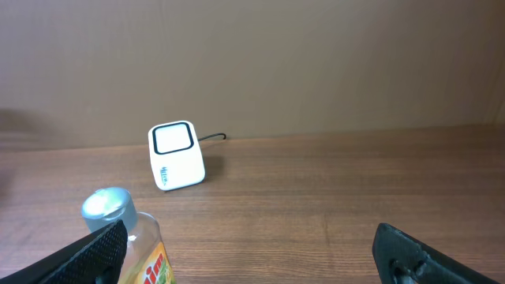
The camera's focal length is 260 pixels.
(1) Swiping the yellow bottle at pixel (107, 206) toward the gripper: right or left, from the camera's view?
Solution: right
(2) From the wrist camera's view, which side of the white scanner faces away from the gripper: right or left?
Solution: left
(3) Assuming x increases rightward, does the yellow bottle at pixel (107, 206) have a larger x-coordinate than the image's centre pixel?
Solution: no
